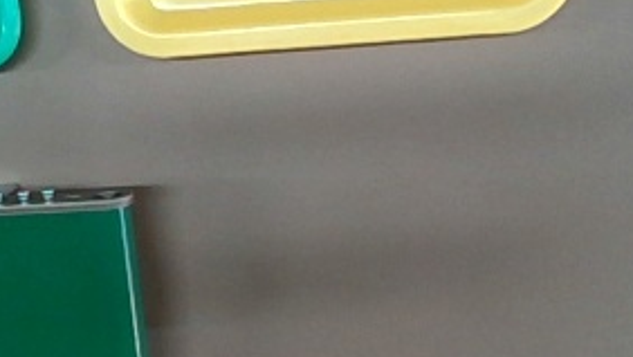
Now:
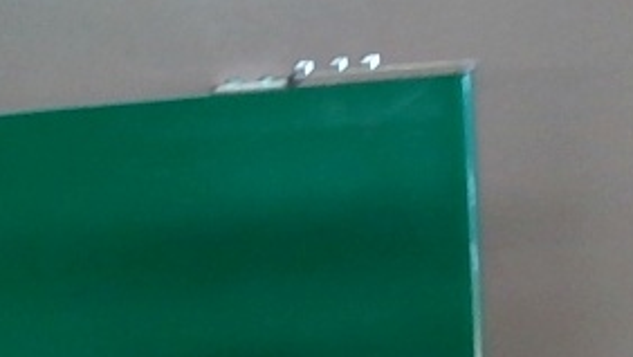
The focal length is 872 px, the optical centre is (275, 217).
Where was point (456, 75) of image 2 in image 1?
[115, 210]
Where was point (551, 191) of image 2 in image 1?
[241, 278]
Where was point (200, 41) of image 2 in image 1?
out of view
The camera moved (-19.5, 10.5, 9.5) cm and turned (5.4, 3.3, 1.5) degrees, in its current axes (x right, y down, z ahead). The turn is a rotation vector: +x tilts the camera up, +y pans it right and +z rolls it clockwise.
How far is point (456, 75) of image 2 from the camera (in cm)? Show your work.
Same point in image 1: (115, 210)
Lens distortion: small
Corrected for the turn = (115, 210) rotated by (-5.4, -3.3, -1.5) degrees = (63, 298)
Shift in x = 63 − 456 = -393 px
Pixels from centre = 63 − 275 = -212 px
Depth = (focal length × move right − pixels from centre × move ahead) / shift = (872 × (-19.5) − (-212) × 9.5) / (-393) = (-17004 − (-2014)) / (-393) = -14990 / (-393) = 38.1 cm
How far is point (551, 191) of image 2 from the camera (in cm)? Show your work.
Same point in image 1: (241, 278)
Lens distortion: small
Corrected for the turn = (241, 278) rotated by (-5.4, -3.3, -1.5) degrees = (193, 363)
Shift in x = 193 − 551 = -358 px
Pixels from centre = 193 − 275 = -82 px
Depth = (focal length × move right − pixels from centre × move ahead) / shift = (872 × (-19.5) − (-82) × 9.5) / (-358) = (-17004 − (-779)) / (-358) = -16225 / (-358) = 45.3 cm
